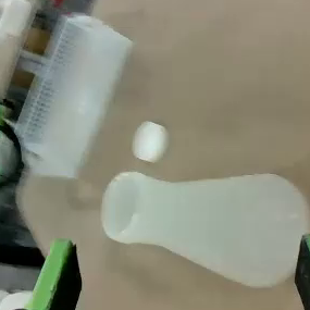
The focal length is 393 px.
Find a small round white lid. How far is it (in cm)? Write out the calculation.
Location: (148, 142)
Edges: (144, 159), (156, 124)
Apparent size = sqrt((156 - 144)^2 + (159 - 124)^2) = 37 px
Real size: about 5.1 cm
Depth = focal length * real size / apparent size = 393 * 5.1 / 37 = 54.2 cm
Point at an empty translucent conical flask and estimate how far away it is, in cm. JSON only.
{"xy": [210, 216], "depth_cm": 26.7}
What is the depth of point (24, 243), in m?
1.879
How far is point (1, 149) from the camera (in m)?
1.718
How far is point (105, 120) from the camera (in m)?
0.658
